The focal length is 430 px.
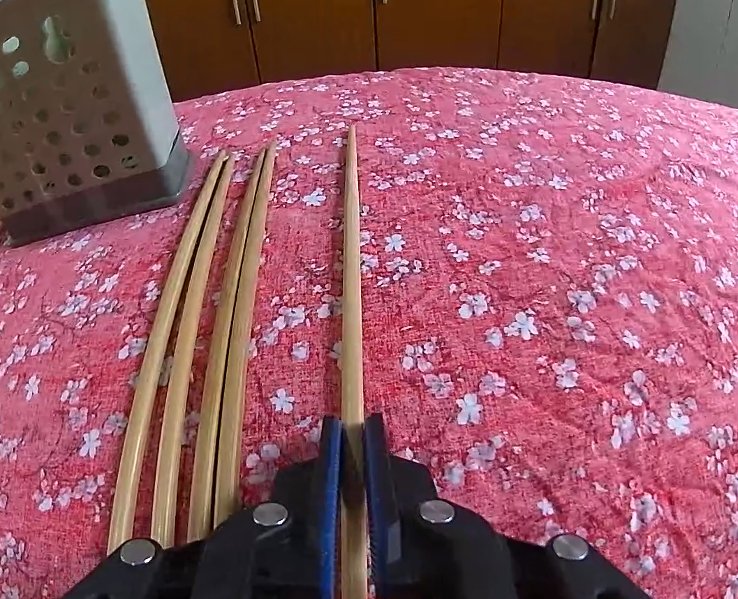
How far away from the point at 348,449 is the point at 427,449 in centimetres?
2.4

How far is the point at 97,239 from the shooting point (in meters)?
0.194

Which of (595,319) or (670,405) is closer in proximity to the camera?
(670,405)

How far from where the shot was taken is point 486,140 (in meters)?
0.239

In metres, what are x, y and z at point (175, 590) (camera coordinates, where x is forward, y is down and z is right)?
(0.055, 0.049, -0.032)

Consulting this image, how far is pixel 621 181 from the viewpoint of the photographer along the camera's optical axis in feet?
0.707

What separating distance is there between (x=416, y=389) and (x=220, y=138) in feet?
0.681

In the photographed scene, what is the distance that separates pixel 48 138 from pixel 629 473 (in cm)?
28.2

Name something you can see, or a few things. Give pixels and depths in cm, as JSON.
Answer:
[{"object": "tablecloth", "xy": [599, 322], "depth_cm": 14.8}, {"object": "perforated holder", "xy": [61, 113], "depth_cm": 15.3}]

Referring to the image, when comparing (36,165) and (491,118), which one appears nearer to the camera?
(36,165)

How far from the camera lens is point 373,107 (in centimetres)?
27.0

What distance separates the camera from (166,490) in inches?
4.32

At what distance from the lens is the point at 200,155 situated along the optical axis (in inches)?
9.53

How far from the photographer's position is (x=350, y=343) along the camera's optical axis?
14.4cm

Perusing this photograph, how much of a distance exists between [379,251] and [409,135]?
102mm

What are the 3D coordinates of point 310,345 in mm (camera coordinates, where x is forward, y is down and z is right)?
(148, 16, -20)

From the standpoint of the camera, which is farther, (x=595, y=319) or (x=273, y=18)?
(x=273, y=18)

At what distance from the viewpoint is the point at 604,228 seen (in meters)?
0.186
